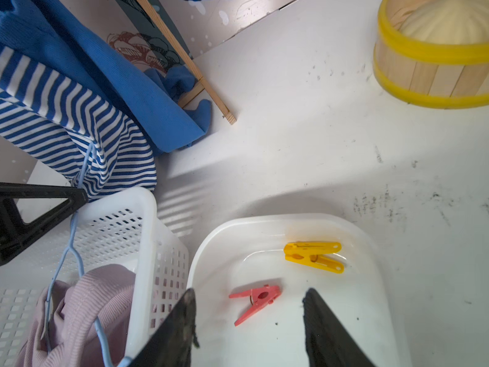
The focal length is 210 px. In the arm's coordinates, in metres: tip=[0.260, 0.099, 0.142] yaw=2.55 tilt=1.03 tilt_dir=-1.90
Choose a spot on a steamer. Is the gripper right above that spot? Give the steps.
Steamer: at (451, 81)
Going straight down, the gripper lands at: (304, 303)
Gap right in the image: about 0.166 m
Gap up in the image: about 0.172 m
Image right, in the arm's axes = (cos(yaw), sin(yaw)) = (cos(2.55), sin(2.55)) = (-0.830, 0.558)
Image up, in the arm's axes = (-sin(yaw), cos(yaw)) = (-0.558, -0.830)
Move = gap right * image right + gap up * image up = 0.166 * (-0.830, 0.558) + 0.172 * (-0.558, -0.830) = (-0.234, -0.050) m
New position = tip + move = (0.260, 0.099) + (-0.234, -0.050) = (0.026, 0.049) m
Length of the move = sqrt((-0.234)^2 + (-0.050)^2) = 0.239 m
Lined up (within 0.02 m)? 0.239 >= 0.02, so no
